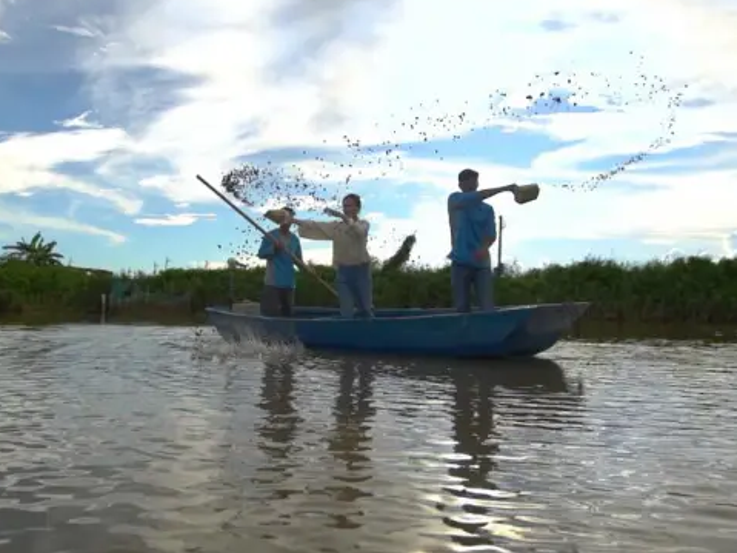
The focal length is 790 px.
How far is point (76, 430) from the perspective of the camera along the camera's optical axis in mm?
4558

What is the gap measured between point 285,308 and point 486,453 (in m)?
8.45

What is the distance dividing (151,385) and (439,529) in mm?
4181

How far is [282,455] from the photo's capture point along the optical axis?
411cm

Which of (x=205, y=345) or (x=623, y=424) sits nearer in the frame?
(x=623, y=424)

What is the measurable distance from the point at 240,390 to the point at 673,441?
3330mm

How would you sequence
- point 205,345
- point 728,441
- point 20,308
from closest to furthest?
point 728,441, point 205,345, point 20,308

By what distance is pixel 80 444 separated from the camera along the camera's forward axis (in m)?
4.19

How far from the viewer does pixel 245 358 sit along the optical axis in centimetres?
976

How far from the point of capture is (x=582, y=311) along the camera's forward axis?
392 inches

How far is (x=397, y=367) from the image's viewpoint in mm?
8774

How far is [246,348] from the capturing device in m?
10.7

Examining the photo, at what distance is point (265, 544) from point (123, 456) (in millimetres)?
1491

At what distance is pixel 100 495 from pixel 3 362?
5.62m

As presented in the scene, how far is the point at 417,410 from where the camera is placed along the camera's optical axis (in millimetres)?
5645

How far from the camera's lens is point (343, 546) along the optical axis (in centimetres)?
274

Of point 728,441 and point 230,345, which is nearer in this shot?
point 728,441

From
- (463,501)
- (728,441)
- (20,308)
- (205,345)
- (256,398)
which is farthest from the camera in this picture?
(20,308)

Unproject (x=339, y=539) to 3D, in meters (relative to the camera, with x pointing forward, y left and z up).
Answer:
(2.80, 0.11, -0.92)

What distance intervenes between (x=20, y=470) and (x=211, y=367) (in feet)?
15.4

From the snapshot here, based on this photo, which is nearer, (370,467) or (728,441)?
(370,467)

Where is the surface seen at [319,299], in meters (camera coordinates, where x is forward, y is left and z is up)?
(20.14, 1.28, -0.59)

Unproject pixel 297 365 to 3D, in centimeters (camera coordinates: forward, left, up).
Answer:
(888, 81, -100)
